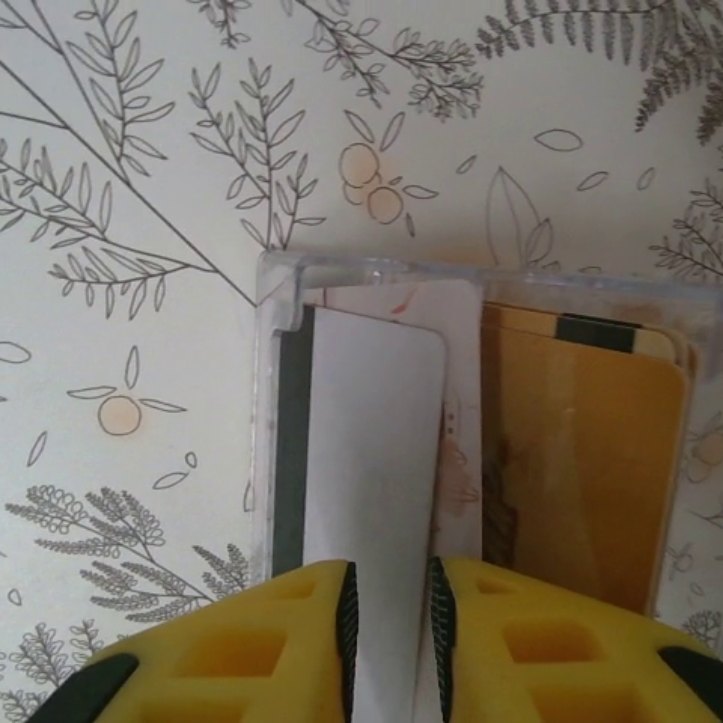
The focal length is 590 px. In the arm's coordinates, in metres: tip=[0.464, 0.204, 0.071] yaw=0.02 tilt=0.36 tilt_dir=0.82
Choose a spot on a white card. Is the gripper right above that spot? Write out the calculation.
White card: at (378, 436)
Going straight down, the gripper lands at: (389, 572)
Gap right in the image ≈ -0.001 m
Gap up in the image ≈ 0.021 m
Image right, in the arm's axes = (cos(yaw), sin(yaw)) = (cos(0.02), sin(0.02)) = (1.000, 0.020)
Image up, in the arm's axes = (-sin(yaw), cos(yaw)) = (-0.020, 1.000)
Move = gap right × image right + gap up × image up = -0.001 × (1.000, 0.020) + 0.021 × (-0.020, 1.000) = (-0.001, 0.021) m
New position = tip + move = (0.464, 0.204) + (-0.001, 0.021) = (0.463, 0.225) m
Distance to move = √((-0.001)² + 0.021²) = 0.021 m
Lined up (within 0.02 m)? 0.021 ≥ 0.02, so no
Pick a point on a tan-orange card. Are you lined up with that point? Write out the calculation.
Tan-orange card: at (579, 452)
Going straight down, the gripper lands at: (389, 572)
Gap right in the image ≈ 0.024 m
Gap up in the image ≈ 0.023 m
Image right, in the arm's axes = (cos(yaw), sin(yaw)) = (cos(0.02), sin(0.02)) = (1.000, 0.020)
Image up, in the arm's axes = (-sin(yaw), cos(yaw)) = (-0.020, 1.000)
Move = gap right × image right + gap up × image up = 0.024 × (1.000, 0.020) + 0.023 × (-0.020, 1.000) = (0.024, 0.023) m
New position = tip + move = (0.464, 0.204) + (0.024, 0.023) = (0.488, 0.227) m
Distance to move = √(0.024² + 0.023²) = 0.033 m
Lined up (within 0.02 m)? 0.033 ≥ 0.02, so no
